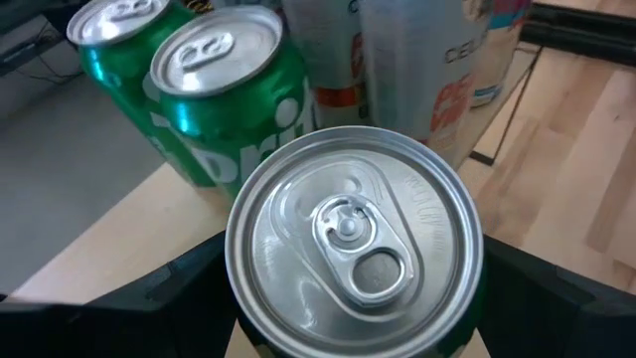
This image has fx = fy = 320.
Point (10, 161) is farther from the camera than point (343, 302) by 185.5 cm.
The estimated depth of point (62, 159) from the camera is 185.1 cm.
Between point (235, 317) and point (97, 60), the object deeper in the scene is point (97, 60).
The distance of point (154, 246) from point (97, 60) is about 12.4 cm.
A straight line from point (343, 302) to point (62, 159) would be 233.8 cm long.
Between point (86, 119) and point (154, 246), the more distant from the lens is point (86, 119).
